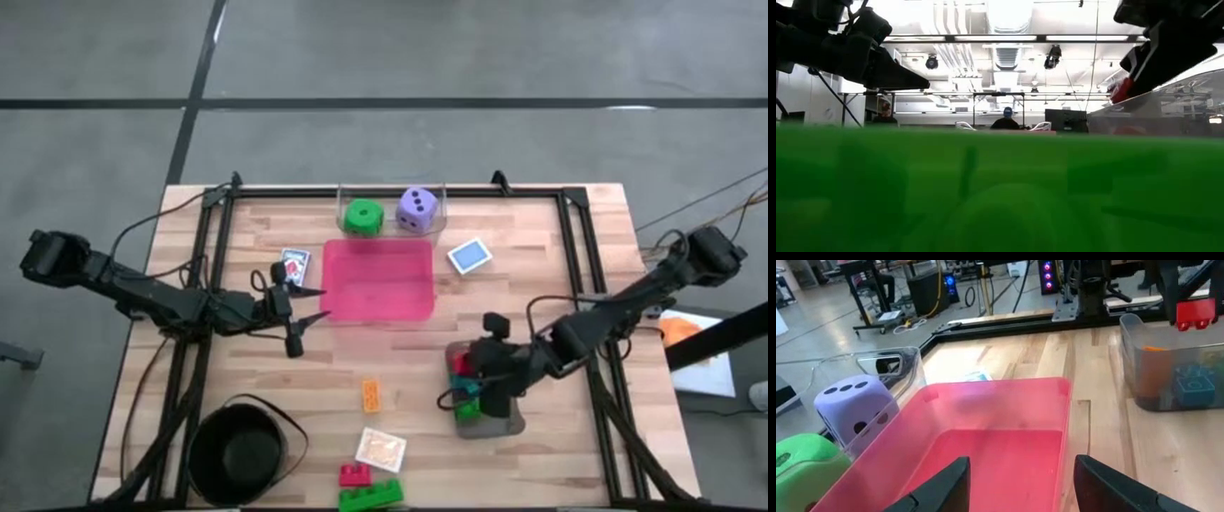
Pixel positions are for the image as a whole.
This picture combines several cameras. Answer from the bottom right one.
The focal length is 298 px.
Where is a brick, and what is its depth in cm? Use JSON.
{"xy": [1196, 312], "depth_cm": 29.4}
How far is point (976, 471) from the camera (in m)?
0.328
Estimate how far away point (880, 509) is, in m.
0.294
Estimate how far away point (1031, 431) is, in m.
0.368
